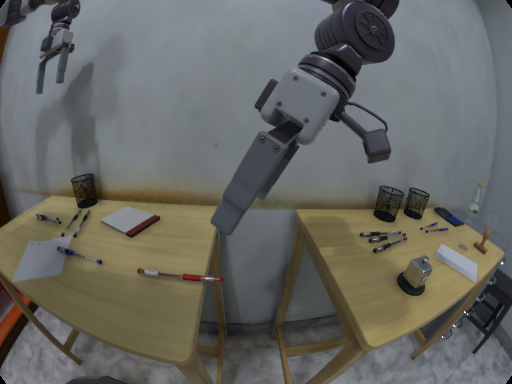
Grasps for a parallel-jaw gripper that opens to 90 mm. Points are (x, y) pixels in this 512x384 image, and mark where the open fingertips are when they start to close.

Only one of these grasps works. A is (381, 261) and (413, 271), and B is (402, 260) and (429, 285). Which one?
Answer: B

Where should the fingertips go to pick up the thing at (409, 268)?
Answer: [[401, 267], [434, 276]]

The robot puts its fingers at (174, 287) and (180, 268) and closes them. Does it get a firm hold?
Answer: Yes

